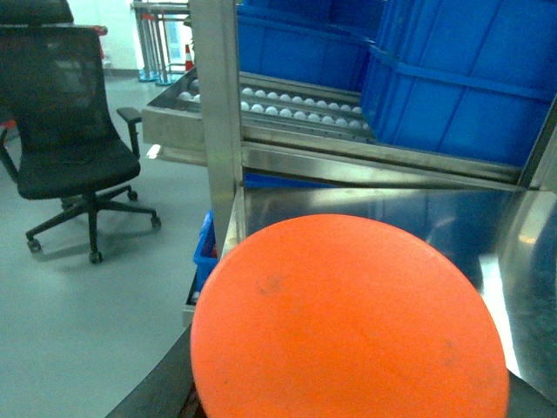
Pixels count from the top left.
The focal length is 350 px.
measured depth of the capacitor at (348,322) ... 6 cm
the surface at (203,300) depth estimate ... 7 cm
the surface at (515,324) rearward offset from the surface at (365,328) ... 34 cm
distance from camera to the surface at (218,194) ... 69 cm
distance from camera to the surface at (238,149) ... 64 cm
